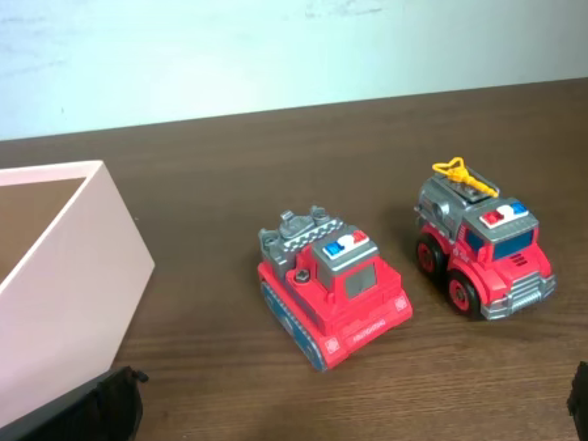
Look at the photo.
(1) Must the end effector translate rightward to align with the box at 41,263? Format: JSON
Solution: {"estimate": false}
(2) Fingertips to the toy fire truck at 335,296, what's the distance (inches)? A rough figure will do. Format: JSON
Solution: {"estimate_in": 6}
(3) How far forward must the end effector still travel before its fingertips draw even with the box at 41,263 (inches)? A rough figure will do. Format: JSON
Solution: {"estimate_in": 5}
